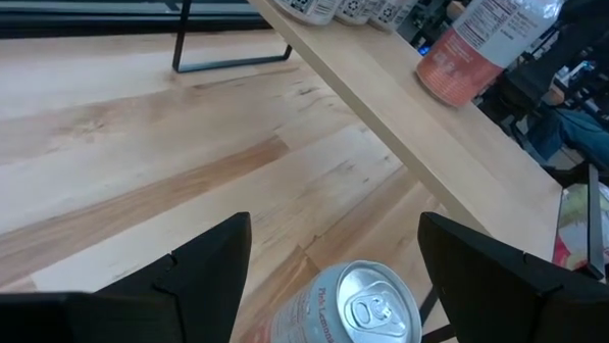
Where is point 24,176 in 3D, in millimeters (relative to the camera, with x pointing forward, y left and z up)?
(249, 213, -4)

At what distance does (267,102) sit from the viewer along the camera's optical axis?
44.6 centimetres

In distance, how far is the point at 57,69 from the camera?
32.1 centimetres

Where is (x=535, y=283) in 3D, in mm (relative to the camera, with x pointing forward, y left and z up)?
(61, -43, -21)

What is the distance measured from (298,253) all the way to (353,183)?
0.458ft

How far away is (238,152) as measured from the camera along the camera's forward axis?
0.37 meters

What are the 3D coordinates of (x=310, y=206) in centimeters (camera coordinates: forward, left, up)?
(37.0, -0.7, -3.9)

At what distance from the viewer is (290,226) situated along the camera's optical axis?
1.119 feet

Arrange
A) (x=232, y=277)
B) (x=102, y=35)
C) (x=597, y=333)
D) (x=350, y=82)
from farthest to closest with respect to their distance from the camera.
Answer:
1. (x=102, y=35)
2. (x=350, y=82)
3. (x=232, y=277)
4. (x=597, y=333)

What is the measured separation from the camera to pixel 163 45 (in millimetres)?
415

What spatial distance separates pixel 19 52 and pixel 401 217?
45.2 centimetres

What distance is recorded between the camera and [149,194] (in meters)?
0.29

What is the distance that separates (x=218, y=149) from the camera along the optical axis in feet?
1.17

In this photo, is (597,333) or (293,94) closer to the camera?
(597,333)

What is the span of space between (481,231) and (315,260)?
15.7cm

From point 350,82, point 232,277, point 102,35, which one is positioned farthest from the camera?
point 102,35

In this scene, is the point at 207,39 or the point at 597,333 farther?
the point at 207,39

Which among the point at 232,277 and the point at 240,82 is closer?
the point at 232,277

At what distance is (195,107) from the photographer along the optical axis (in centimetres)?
37.7

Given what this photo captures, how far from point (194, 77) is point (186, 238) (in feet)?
0.71

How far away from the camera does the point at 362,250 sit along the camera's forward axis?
0.37 meters

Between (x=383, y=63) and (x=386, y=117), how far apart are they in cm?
8.8

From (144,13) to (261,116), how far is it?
0.20 m
